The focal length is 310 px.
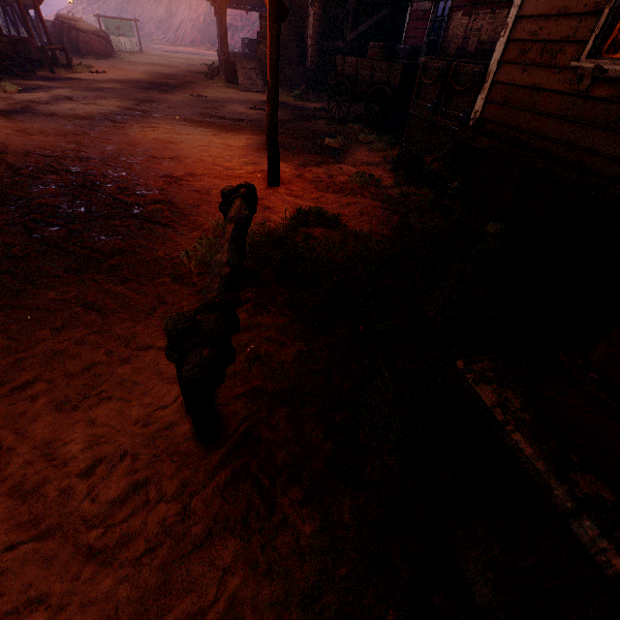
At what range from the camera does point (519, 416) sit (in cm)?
97

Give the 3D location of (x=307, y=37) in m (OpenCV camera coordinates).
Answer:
(-0.11, -12.84, 14.59)

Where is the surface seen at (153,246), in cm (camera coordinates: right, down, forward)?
(-172, -70, 340)

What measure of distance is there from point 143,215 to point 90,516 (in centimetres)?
346

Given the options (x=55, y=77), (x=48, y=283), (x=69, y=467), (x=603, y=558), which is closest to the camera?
(x=603, y=558)

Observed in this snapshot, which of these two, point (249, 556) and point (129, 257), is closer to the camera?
point (249, 556)

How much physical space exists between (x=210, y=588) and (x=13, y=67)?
19.5 m

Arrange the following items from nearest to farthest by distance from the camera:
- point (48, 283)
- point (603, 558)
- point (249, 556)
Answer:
point (603, 558), point (249, 556), point (48, 283)

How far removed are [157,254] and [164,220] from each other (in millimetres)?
819

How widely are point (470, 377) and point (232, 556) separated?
4.35ft

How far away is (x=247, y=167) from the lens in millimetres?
5715

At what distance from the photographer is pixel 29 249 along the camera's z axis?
3129 mm

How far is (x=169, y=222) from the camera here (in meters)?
3.86

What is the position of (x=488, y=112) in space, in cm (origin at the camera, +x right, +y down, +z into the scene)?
(250, -276, 434)

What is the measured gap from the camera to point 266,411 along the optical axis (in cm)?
199

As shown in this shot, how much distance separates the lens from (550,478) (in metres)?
0.83

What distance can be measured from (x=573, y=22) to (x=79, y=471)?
5753 mm

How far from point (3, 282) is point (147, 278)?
3.86ft

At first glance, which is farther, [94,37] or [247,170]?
[94,37]

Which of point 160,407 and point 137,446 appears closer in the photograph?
point 137,446

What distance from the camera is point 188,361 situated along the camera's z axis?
3.77 ft

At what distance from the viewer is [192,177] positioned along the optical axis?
5094 mm

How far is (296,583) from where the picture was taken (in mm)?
1370
